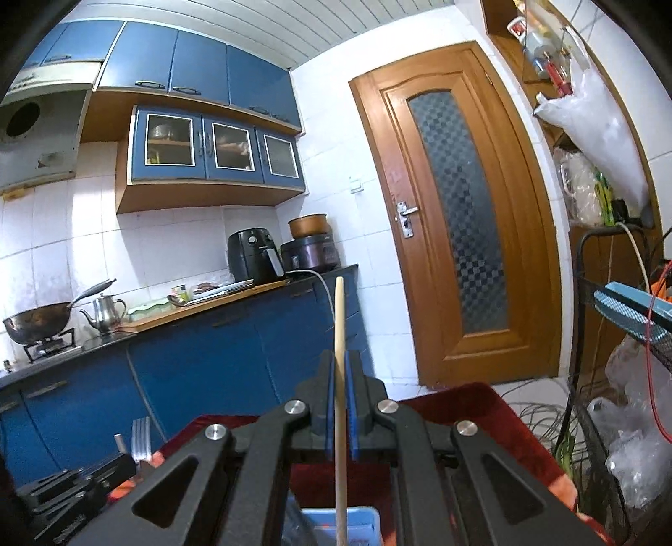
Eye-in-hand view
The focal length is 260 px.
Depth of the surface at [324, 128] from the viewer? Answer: around 55.3 inches
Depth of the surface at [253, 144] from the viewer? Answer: around 47.4 inches
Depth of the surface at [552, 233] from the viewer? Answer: around 35.0 inches
